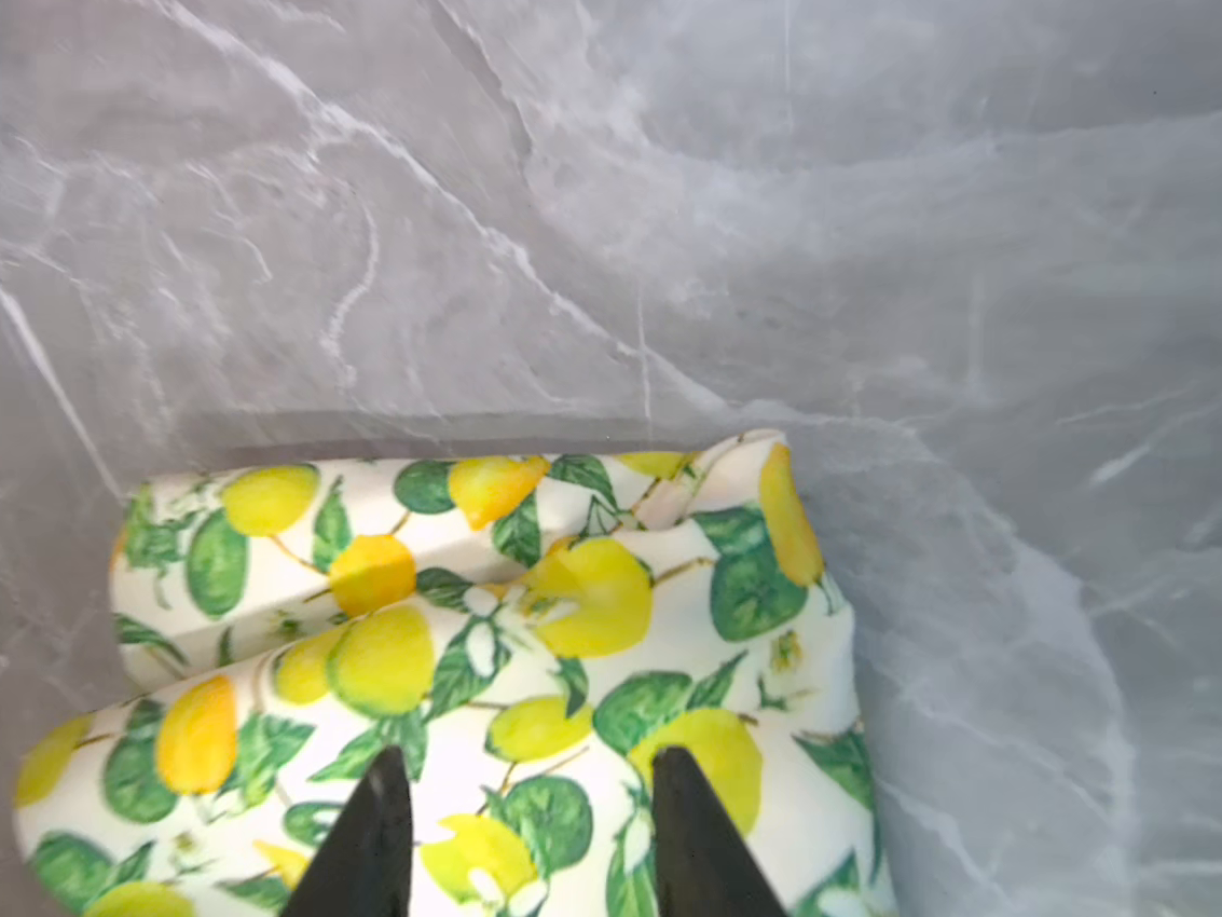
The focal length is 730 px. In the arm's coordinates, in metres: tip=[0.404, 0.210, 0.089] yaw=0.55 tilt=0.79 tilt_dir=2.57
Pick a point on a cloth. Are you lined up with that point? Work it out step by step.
Cloth: at (522, 617)
Where the gripper would land, going straight down: (622, 711)
Offset right in the image ≈ -0.018 m
Offset up in the image ≈ 0.016 m
Image right, in the arm's axes = (cos(yaw), sin(yaw)) = (cos(0.55), sin(0.55)) = (0.853, 0.523)
Image up, in the arm's axes = (-sin(yaw), cos(yaw)) = (-0.523, 0.853)
Move = offset right · image right + offset up · image up = -0.018 · (0.853, 0.523) + 0.016 · (-0.523, 0.853) = (-0.024, 0.004) m
Goal = tip + move = (0.404, 0.210) + (-0.024, 0.004) = (0.380, 0.214) m
Length of the move = √((-0.024)² + 0.004²) = 0.024 m
Lined up (within 0.02 m)? 0.024 ≥ 0.02, so no
